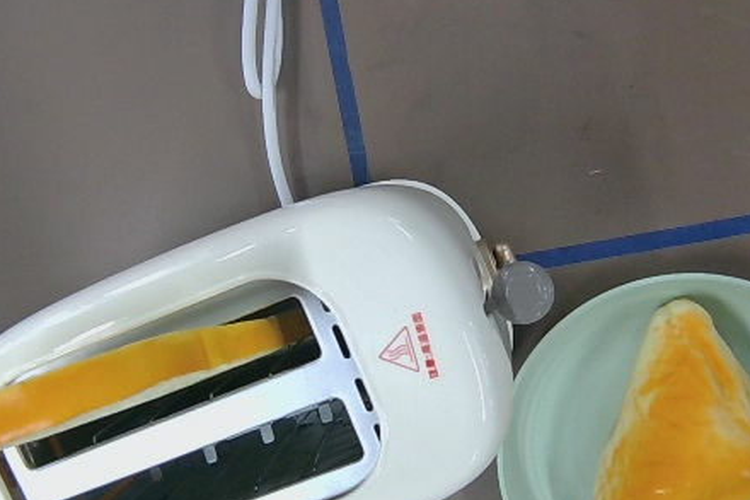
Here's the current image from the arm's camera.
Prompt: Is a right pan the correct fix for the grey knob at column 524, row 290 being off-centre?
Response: yes

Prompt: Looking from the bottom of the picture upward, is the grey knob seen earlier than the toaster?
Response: no

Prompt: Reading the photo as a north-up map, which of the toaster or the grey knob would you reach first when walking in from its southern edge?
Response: the toaster

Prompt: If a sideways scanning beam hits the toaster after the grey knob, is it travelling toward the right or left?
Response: left

